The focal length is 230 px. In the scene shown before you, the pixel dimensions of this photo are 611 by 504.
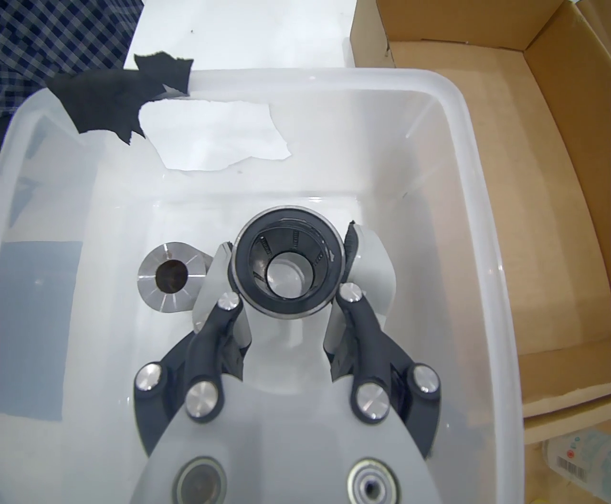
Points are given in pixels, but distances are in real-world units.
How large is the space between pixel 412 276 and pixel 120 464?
0.227 m

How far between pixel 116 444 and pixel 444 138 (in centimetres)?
26.5

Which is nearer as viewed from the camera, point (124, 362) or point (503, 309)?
point (503, 309)

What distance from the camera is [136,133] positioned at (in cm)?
11.6

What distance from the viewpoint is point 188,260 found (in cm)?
12.3

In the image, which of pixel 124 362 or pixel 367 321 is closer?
pixel 367 321

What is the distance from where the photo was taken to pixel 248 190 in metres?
0.179

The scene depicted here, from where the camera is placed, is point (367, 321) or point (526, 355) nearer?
point (367, 321)

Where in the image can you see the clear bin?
(470, 157)

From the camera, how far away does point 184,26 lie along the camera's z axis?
9.33 inches

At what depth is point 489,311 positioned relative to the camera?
2.87 inches

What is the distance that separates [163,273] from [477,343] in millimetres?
145

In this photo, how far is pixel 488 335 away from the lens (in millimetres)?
71

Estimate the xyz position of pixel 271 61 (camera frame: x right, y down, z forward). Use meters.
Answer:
(-0.027, -0.182, 0.223)

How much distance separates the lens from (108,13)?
0.306 m

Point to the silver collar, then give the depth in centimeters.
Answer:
[170, 276], 12.4 centimeters

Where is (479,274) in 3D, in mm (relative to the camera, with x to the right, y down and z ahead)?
(63, 11, 77)

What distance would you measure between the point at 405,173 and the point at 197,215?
153 mm

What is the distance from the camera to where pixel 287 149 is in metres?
0.134
